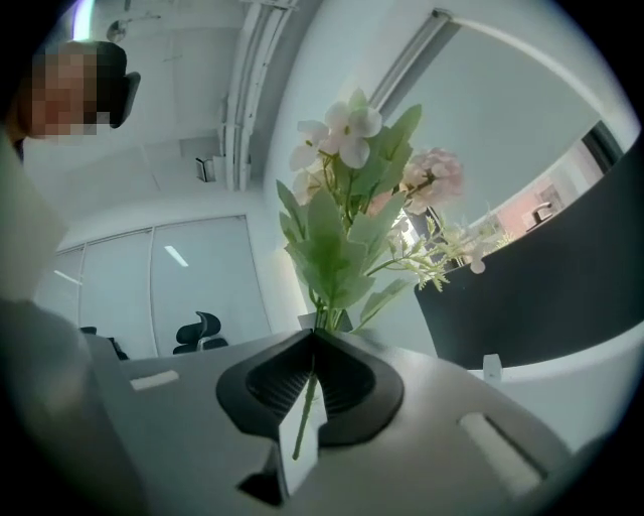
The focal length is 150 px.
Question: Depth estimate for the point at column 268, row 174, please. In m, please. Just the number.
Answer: 1.62

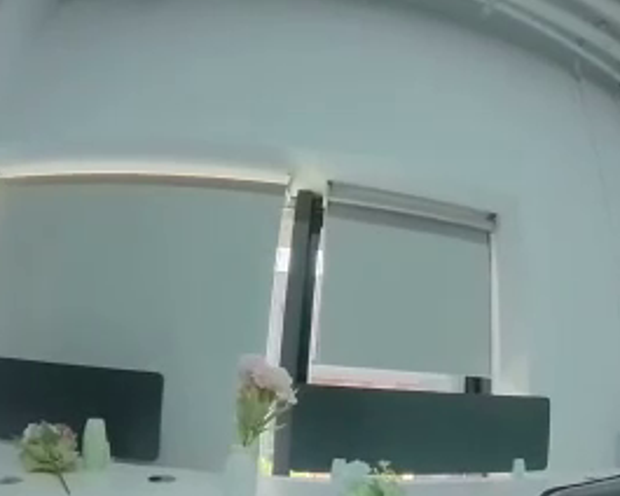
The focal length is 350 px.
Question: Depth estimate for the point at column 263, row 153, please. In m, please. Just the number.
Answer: 1.23

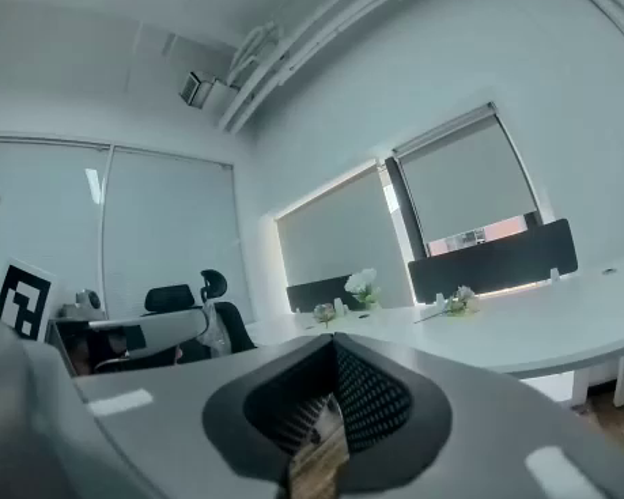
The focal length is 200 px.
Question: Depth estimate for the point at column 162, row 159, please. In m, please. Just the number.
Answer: 1.55

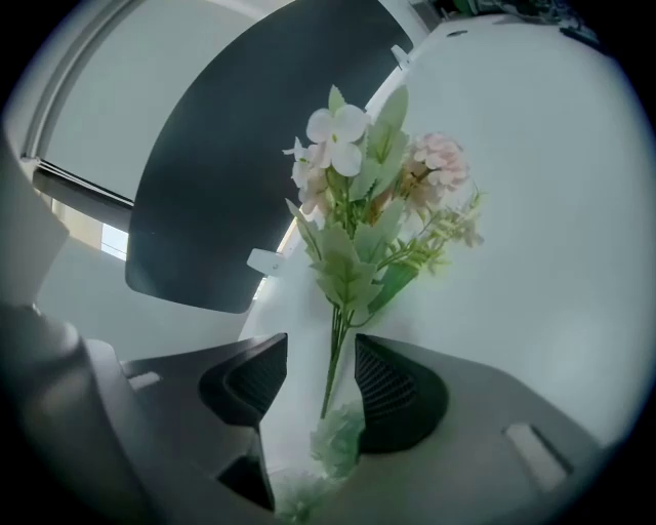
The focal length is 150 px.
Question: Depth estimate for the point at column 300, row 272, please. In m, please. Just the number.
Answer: 0.22

